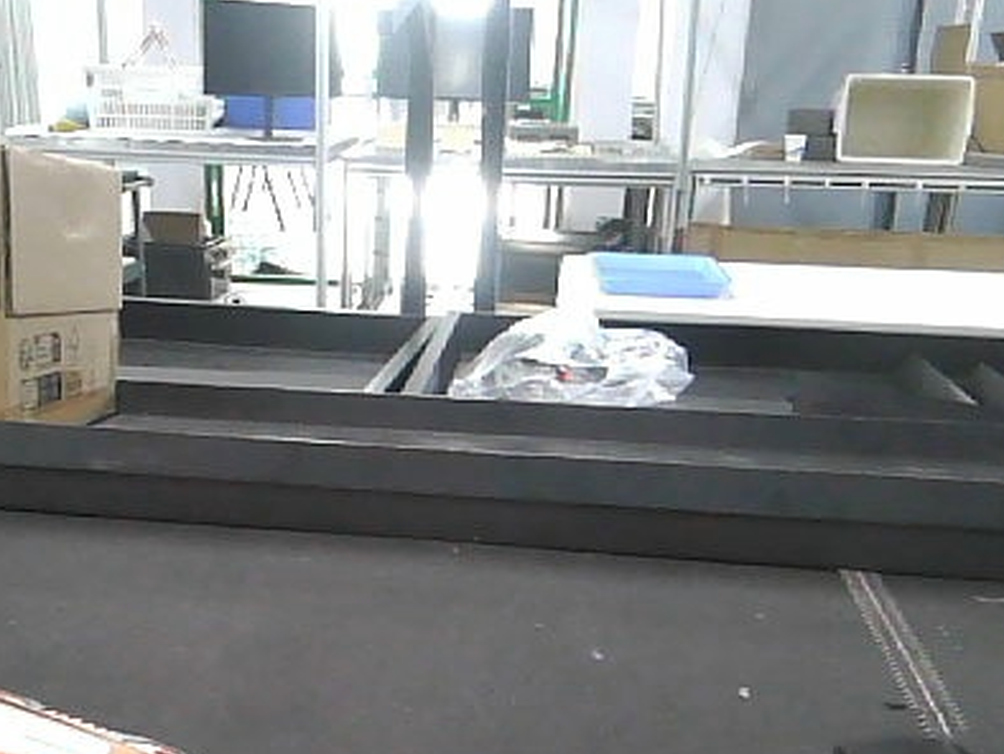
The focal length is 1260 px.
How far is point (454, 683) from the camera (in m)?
0.782
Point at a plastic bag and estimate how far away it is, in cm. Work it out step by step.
Location: (549, 357)
Opposite edges: (482, 352), (685, 363)
Span in the image = sqrt((685 - 482)^2 + (363 - 352)^2) = 203 px
True span: about 27.7 cm
Depth = focal length * true span / span in the image = 1260 * 27.7 / 203 = 171.9 cm
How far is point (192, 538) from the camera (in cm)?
100.2
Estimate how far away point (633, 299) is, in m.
2.174
